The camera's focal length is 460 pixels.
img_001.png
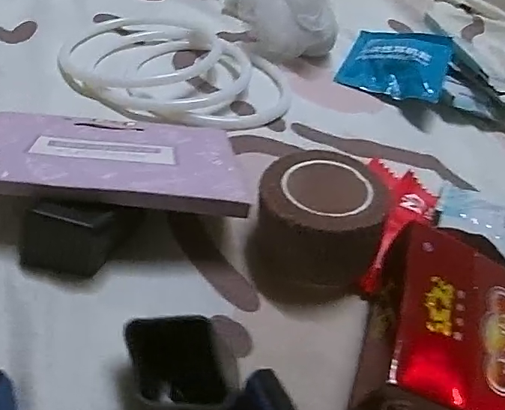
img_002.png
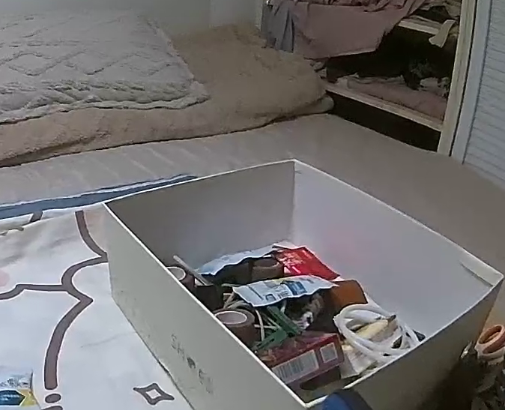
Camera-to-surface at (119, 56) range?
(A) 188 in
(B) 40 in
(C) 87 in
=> B
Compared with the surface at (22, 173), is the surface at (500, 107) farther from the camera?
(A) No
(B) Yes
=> B
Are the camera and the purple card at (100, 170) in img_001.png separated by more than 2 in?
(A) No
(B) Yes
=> B
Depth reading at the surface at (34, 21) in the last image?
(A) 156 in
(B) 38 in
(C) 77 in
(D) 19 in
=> B
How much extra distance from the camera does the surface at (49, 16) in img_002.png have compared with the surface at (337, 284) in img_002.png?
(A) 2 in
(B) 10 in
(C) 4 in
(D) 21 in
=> D
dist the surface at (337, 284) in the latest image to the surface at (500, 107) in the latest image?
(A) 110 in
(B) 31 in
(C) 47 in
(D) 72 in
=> B
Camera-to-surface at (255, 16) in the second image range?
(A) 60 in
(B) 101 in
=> A
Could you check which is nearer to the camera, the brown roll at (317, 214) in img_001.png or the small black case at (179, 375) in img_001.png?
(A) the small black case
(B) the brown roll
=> A
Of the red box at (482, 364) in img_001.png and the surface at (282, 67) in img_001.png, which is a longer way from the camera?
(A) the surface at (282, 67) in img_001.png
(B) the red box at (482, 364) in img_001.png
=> A
